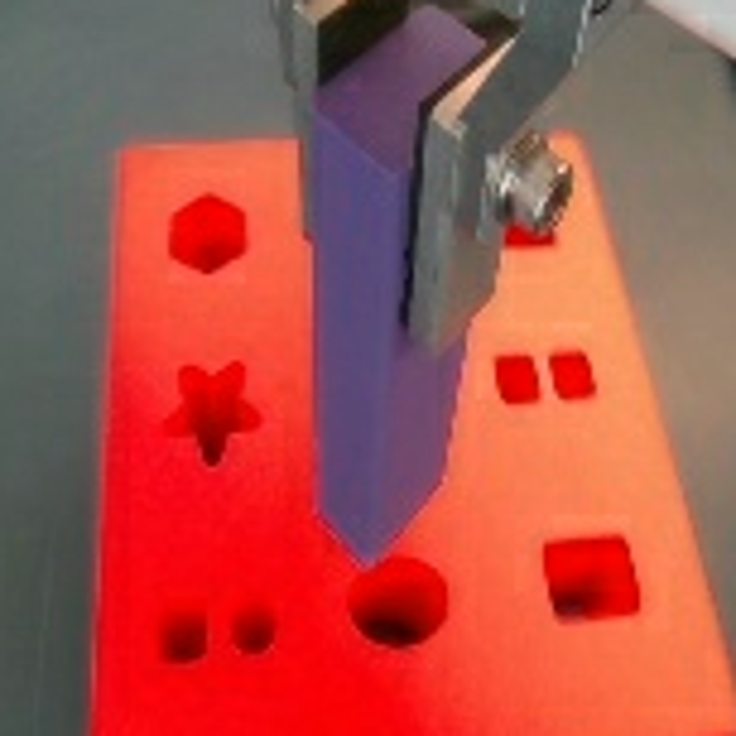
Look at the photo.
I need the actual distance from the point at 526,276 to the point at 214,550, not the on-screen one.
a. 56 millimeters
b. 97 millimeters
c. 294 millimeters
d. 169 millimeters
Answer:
d
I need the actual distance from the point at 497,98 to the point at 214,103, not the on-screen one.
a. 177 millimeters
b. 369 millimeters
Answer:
b
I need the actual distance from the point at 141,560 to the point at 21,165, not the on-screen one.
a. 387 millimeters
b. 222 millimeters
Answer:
b
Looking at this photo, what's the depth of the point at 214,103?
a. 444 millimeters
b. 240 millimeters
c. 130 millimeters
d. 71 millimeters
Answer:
a
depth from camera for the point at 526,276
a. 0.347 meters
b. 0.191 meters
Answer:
a
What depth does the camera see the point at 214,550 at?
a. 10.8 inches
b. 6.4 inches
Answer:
a
